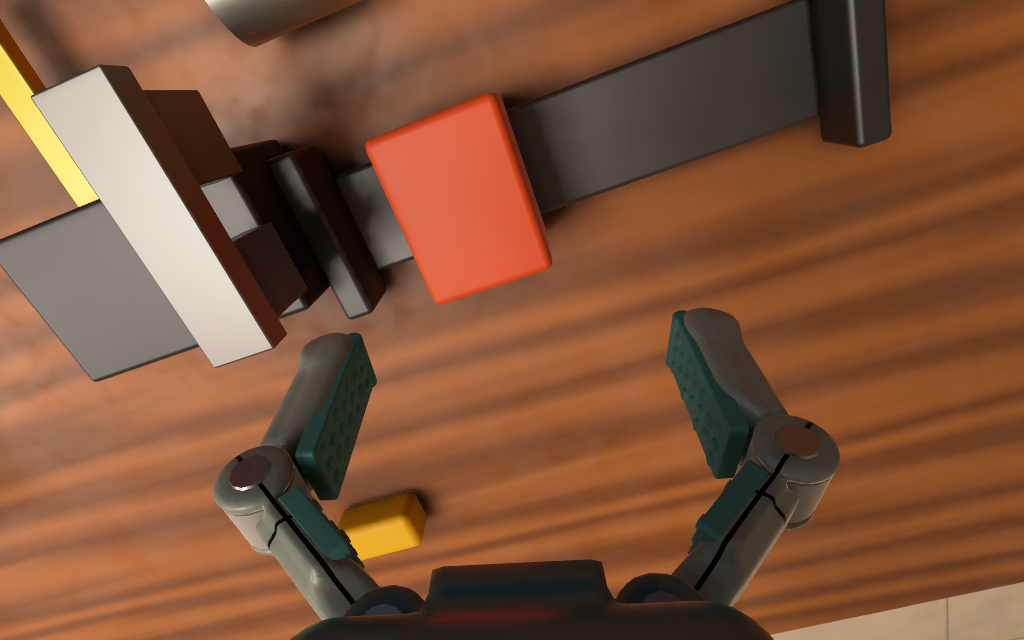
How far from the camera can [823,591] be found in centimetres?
41.3

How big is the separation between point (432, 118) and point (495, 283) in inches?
2.98

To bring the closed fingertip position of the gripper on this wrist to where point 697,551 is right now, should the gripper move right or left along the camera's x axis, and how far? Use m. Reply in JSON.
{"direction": "right", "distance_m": 0.026}

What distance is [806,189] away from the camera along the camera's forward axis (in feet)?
0.927

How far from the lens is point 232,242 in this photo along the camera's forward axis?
0.189 metres

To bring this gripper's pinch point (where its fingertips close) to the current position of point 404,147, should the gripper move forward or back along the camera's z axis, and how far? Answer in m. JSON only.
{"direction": "forward", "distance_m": 0.093}

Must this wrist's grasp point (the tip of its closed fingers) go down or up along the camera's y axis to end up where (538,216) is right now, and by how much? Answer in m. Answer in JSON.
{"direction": "up", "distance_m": 0.053}

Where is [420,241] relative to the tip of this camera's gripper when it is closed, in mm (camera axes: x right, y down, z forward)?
(-42, -41, 109)

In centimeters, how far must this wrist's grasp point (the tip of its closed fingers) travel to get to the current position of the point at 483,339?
20.4

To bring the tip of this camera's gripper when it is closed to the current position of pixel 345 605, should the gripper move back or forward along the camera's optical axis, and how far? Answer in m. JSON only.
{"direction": "back", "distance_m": 0.047}

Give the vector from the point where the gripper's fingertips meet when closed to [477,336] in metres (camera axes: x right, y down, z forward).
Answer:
(-0.023, 0.005, 0.202)

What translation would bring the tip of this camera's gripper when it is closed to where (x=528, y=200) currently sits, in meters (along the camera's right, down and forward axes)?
(0.006, -0.058, 0.102)

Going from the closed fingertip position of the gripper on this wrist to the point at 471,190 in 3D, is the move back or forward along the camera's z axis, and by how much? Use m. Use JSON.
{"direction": "forward", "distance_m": 0.100}

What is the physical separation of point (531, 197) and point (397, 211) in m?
0.059

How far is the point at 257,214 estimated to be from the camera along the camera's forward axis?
233 millimetres

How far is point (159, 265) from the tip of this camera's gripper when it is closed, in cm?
14.2

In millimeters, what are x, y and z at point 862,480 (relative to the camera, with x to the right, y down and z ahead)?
(252, 115, 366)

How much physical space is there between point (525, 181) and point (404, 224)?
57 millimetres

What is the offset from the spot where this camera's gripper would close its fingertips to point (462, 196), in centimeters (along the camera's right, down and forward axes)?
(-2.3, -5.9, 10.1)

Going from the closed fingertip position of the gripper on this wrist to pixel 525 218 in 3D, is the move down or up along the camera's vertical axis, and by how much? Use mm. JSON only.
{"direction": "up", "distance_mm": 50}
